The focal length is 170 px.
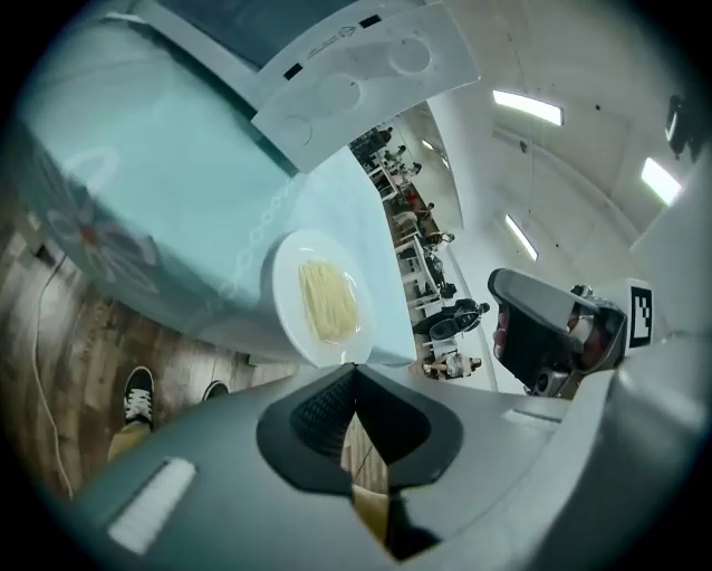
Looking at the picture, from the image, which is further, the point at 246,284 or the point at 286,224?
the point at 286,224

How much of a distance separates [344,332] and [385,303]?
176mm

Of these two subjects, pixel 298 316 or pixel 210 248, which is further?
pixel 298 316

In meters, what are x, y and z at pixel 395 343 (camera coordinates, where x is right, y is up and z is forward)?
(0.076, -0.112, 0.309)

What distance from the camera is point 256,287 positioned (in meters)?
0.108

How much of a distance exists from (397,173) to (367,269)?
414.1 cm

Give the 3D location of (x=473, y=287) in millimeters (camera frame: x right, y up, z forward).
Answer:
(3314, -71, 4187)

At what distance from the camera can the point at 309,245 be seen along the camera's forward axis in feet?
0.521

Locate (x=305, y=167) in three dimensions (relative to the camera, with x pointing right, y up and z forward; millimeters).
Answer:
(-62, 145, 176)

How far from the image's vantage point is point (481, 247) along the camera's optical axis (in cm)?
430.5

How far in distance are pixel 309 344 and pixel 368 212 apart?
41.5 centimetres

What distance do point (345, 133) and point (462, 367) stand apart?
4517mm

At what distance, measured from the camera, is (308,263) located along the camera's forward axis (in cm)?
15.0

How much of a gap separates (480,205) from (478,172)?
3.498ft

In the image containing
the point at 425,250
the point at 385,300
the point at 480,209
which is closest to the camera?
the point at 385,300

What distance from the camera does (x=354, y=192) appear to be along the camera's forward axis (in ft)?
1.279

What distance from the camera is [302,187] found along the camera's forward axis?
19.7cm

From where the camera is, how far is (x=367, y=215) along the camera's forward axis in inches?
16.81

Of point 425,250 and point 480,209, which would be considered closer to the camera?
point 425,250

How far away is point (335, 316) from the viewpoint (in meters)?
0.160

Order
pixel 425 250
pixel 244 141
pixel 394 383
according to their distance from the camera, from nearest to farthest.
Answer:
pixel 394 383 → pixel 244 141 → pixel 425 250

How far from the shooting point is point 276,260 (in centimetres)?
11.8

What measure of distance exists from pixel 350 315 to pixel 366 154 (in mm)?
4252
